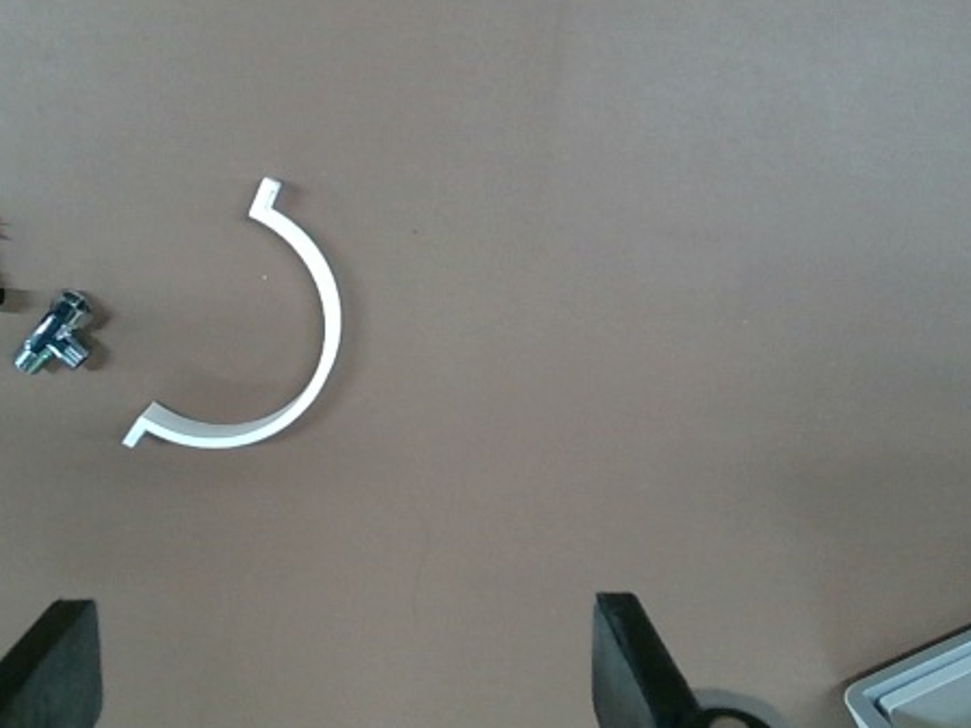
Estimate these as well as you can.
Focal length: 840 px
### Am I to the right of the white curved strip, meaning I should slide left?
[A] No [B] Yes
[B] Yes

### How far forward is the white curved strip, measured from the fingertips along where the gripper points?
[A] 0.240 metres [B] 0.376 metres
[B] 0.376 metres

